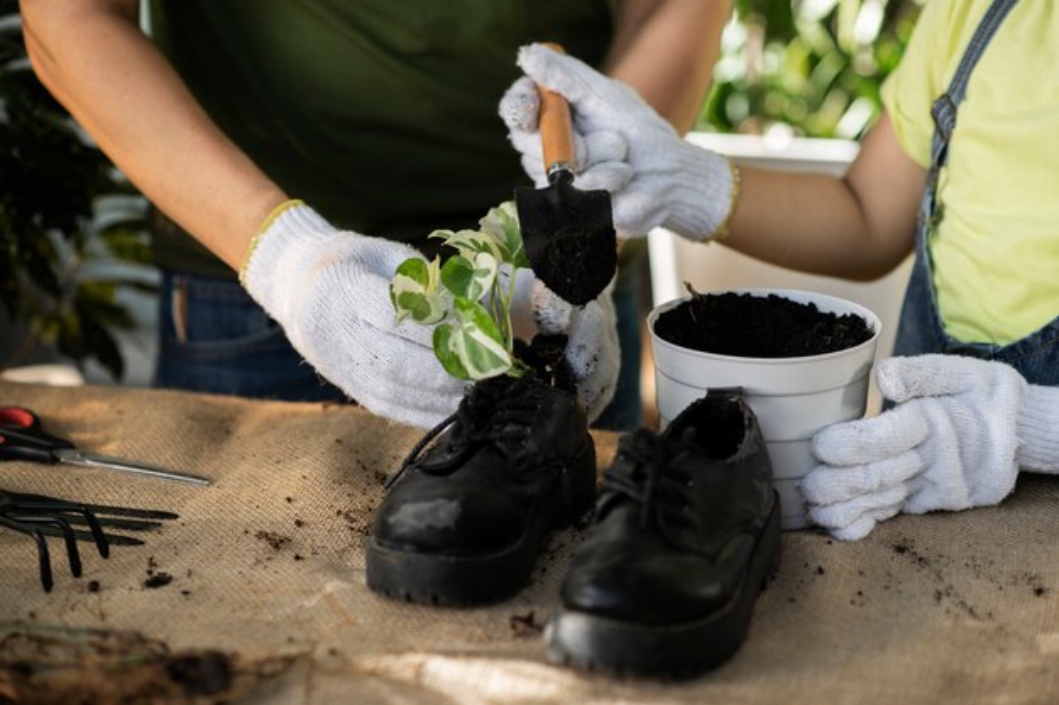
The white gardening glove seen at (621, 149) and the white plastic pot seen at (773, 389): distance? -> roughly 0.30 m
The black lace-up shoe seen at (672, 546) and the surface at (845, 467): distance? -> roughly 0.20 m
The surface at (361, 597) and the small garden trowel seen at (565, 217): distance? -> roughly 0.29 m
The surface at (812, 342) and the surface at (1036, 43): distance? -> roughly 0.33 m
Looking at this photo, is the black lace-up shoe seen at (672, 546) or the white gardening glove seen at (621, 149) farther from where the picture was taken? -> the white gardening glove
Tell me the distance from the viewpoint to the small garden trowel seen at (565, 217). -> roughly 1.22 m
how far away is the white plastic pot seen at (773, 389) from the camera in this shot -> roughly 1.19 m
